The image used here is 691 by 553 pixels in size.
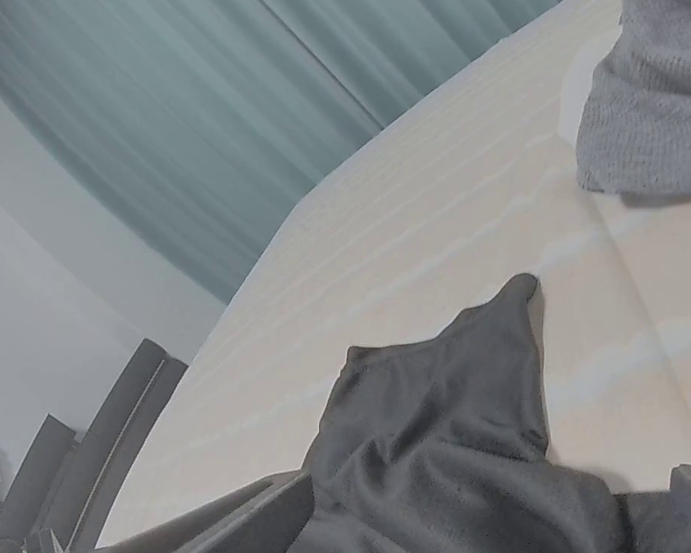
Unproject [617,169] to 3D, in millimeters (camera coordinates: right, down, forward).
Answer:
(126, -53, 153)

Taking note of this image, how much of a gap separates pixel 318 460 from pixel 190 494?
0.869ft

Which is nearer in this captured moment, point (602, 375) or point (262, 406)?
point (602, 375)

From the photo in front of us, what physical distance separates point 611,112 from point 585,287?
10.3cm

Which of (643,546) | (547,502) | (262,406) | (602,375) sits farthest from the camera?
(262,406)

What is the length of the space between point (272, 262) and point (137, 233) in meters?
2.00

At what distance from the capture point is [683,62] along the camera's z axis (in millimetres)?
109

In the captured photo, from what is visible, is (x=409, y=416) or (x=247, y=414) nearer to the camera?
(x=409, y=416)

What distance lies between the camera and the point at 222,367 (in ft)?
1.99

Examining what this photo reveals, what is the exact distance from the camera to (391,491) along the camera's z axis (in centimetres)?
15.1

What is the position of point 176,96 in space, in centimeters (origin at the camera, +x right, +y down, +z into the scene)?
(-82.5, -81.0, 178.4)

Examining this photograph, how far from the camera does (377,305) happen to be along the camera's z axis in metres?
0.31

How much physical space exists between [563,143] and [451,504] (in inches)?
9.56

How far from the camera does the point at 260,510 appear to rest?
77 mm

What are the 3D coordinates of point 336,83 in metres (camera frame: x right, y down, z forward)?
(-0.065, -0.738, 1.473)

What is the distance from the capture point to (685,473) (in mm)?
61

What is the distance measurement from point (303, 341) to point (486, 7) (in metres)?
1.26

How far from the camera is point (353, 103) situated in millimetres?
1503

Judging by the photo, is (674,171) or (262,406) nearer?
(674,171)

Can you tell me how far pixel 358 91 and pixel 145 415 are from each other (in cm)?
185.6

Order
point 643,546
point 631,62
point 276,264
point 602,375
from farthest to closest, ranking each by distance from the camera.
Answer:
point 276,264
point 631,62
point 602,375
point 643,546

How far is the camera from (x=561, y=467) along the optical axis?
0.356 feet

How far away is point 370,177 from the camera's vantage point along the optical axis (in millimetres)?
679
